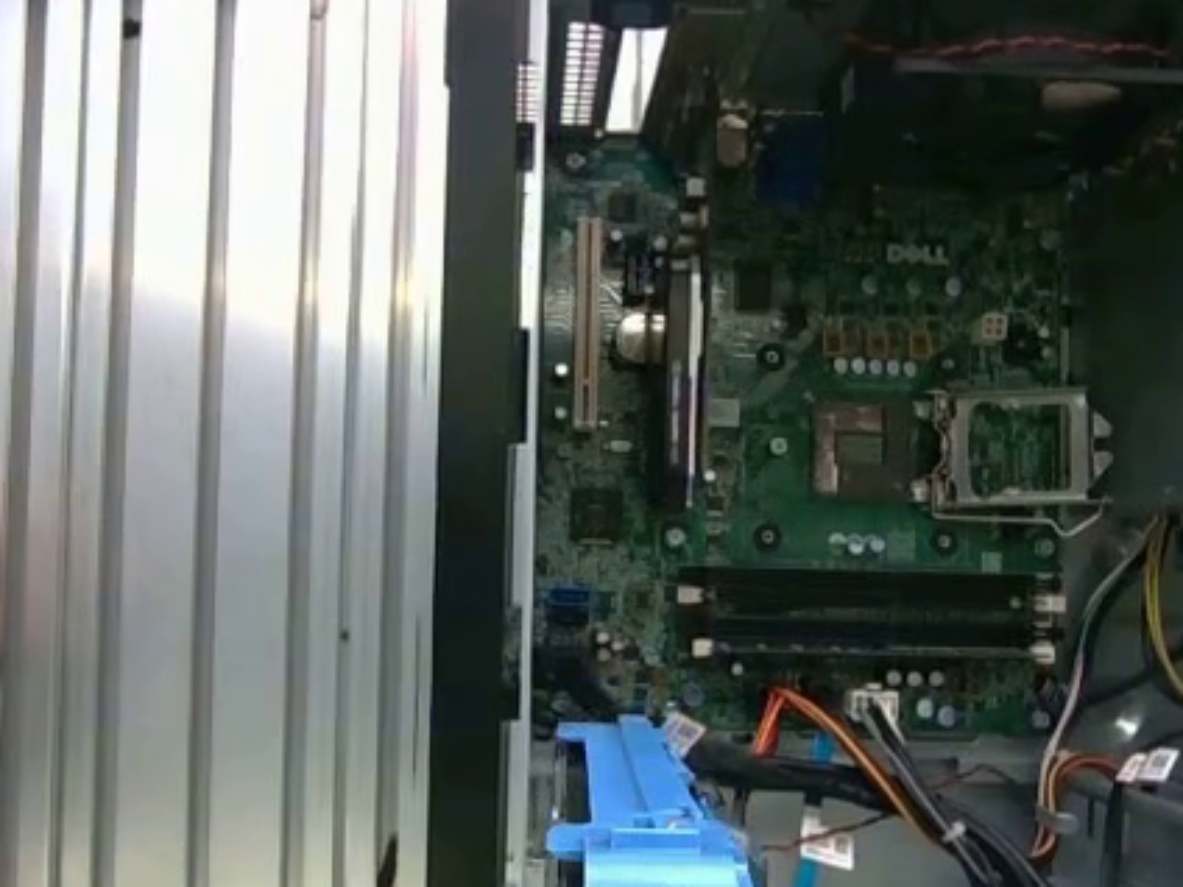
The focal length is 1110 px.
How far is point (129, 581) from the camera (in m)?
0.468
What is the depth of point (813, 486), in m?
0.458
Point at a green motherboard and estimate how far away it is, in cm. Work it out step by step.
Location: (846, 319)
Opposite edges: (794, 681), (807, 209)
Apparent size = sqrt((807 - 794)^2 + (681 - 209)^2) = 472 px
True size ≈ 19.6 cm
Distance from the camera = focal length * true size / apparent size = 1110 * 19.6 / 472 = 46.1 cm
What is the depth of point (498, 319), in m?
0.299
